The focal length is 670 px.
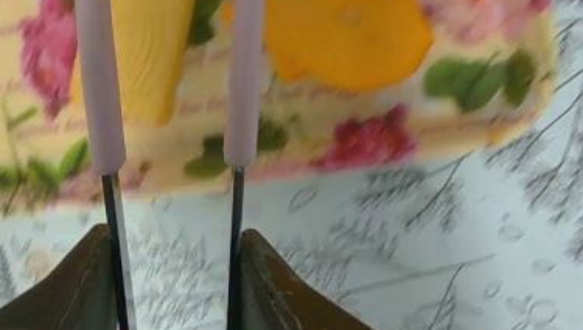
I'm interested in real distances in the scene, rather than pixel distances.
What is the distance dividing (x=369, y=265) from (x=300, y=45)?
3.19 inches

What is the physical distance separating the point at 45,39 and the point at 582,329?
207mm

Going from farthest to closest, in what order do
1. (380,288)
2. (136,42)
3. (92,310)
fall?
(380,288), (136,42), (92,310)

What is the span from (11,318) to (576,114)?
19.3cm

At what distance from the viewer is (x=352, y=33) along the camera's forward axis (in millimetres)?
209

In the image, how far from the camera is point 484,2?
0.221 m

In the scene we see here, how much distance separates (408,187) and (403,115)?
0.025m

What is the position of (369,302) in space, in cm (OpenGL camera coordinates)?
(2.6, -4.8, -24.3)

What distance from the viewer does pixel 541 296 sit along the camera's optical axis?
23.9 cm

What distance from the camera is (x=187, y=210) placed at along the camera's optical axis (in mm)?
240

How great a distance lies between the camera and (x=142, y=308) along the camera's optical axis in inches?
9.74

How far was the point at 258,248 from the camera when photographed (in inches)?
5.06

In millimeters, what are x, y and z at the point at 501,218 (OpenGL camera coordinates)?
(68, -18, -235)

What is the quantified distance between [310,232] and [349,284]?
2.3 cm

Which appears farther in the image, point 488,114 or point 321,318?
point 488,114

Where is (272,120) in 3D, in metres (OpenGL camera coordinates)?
(-0.007, 0.015, -0.230)

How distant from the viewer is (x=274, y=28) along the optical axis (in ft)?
0.691

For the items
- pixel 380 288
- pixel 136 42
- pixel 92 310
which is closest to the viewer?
pixel 92 310

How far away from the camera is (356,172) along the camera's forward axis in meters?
0.235

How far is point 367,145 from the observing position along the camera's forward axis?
8.78 inches

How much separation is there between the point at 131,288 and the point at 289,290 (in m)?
0.155

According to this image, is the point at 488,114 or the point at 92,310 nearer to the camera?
the point at 92,310

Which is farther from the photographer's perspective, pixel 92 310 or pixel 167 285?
pixel 167 285
